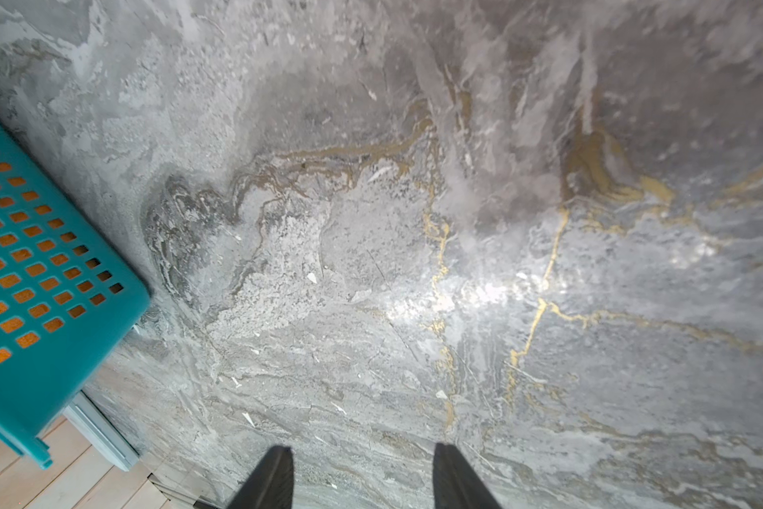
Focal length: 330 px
From the wrist camera, does the teal basket at (25, 299) show up left or right of the gripper? -> Confirmed: left.
Along the approach axis only, how far from the fingertips to the teal basket at (25, 299)? -> Still 108 mm.
